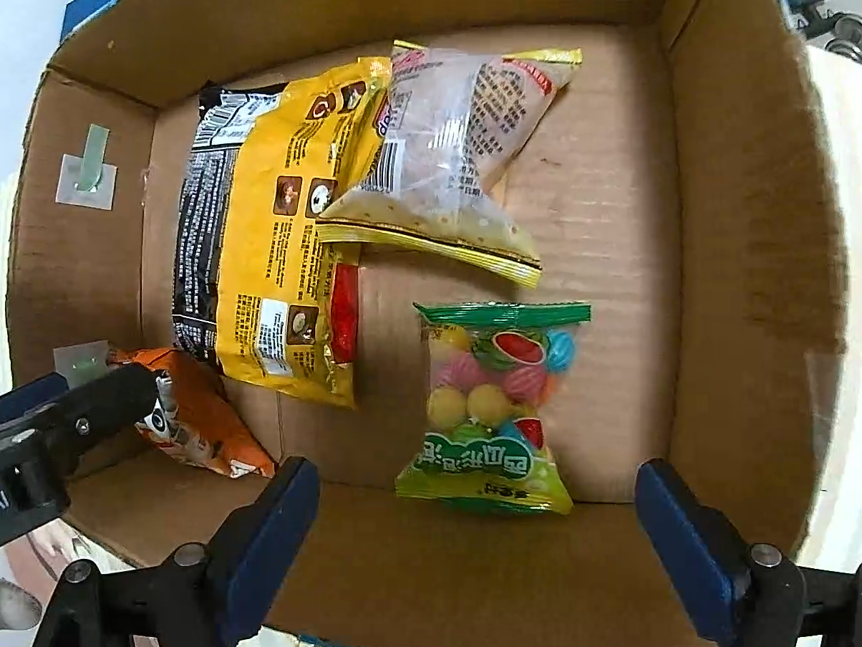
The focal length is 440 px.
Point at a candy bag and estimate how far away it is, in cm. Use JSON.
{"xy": [497, 367], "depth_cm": 16.9}
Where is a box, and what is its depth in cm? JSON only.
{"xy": [671, 193], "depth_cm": 17.9}
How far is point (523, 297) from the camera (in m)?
0.195
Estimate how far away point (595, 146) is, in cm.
18.3
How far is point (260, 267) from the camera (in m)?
0.176
